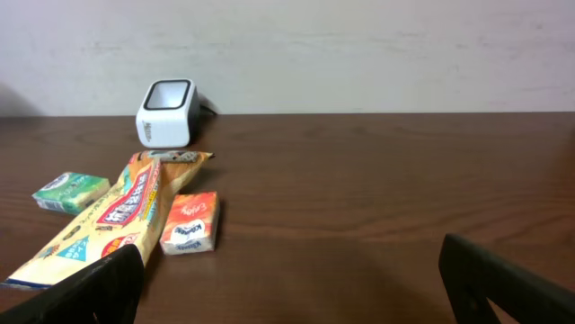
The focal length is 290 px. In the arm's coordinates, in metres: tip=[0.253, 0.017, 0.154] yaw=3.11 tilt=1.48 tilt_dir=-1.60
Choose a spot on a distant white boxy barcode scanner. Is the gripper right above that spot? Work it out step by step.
Distant white boxy barcode scanner: pixel (166, 113)
Going straight down, the gripper lands: below the picture
Gap right in the picture ≈ -0.200 m
Gap up in the picture ≈ 0.385 m
Picture right, in the arm's axes = (cos(yaw), sin(yaw)) = (cos(3.11), sin(3.11)) = (-1.000, 0.032)
Picture up, in the arm's axes = (-sin(yaw), cos(yaw)) = (-0.032, -1.000)
Move = gap right × picture right + gap up × picture up = -0.200 × (-1.000, 0.032) + 0.385 × (-0.032, -1.000) = (0.188, -0.391) m
Target = tip + move = (0.253, 0.017) + (0.188, -0.391) = (0.441, -0.374) m
Length of the move = √(0.188² + (-0.391)²) = 0.434 m
Lined up (within 0.02 m)? 0.434 ≥ 0.02, so no
